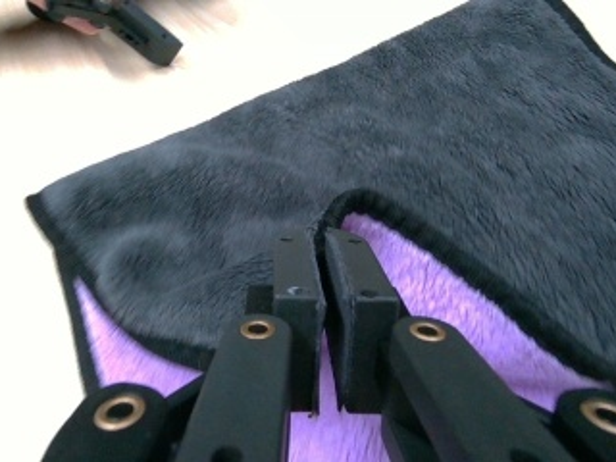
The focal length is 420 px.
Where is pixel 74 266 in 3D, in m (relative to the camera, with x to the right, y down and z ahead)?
(-0.104, 0.016, 0.176)

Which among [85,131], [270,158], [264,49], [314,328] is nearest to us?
[314,328]

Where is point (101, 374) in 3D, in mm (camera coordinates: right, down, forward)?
(-77, 53, 148)

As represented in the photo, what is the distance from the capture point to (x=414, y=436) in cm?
6.9

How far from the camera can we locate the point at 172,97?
0.802ft

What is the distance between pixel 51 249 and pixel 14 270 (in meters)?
0.02

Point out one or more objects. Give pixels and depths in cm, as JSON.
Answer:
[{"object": "towel", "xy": [447, 145], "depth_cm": 20.1}]

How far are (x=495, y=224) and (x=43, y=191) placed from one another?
0.21 m

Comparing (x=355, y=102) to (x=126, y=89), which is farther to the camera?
(x=126, y=89)

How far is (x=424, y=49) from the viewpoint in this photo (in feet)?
0.78

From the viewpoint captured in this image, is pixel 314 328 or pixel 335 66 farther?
pixel 335 66

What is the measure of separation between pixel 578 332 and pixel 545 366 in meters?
0.02

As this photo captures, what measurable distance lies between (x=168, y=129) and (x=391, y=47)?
0.438 ft

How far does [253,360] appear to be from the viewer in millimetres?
63

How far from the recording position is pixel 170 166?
0.20 meters

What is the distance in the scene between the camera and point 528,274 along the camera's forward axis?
160 mm

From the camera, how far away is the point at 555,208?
0.588ft

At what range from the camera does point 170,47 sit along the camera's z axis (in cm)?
25.0
